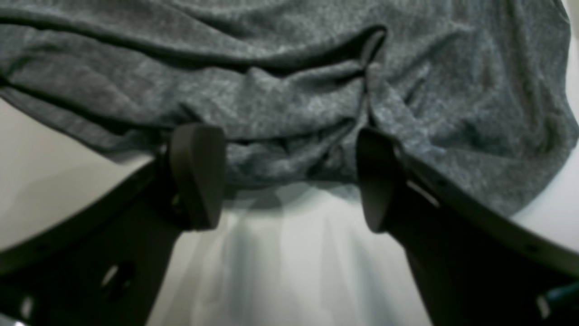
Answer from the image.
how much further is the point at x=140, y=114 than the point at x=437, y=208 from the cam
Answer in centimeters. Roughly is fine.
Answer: Roughly 7 cm
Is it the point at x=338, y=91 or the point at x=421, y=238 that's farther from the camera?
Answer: The point at x=338, y=91
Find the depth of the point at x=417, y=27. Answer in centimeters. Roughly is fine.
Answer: Roughly 19 cm
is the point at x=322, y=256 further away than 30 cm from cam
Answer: No
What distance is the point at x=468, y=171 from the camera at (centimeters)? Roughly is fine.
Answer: Roughly 18 cm
